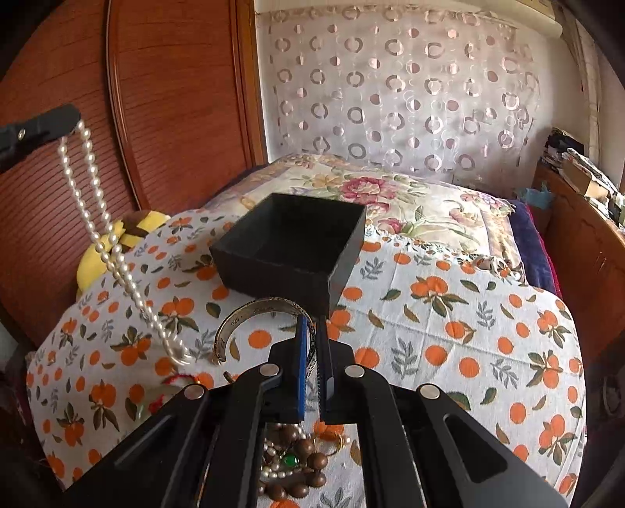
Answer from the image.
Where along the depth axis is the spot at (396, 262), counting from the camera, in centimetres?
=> 26.9 cm.
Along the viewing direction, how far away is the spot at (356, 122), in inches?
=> 67.9 in.
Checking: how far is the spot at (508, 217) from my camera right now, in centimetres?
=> 85.1 cm.
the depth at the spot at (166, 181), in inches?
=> 32.1 in.
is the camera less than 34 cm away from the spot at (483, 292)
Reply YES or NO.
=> YES.
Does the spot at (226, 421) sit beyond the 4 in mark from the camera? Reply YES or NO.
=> NO.
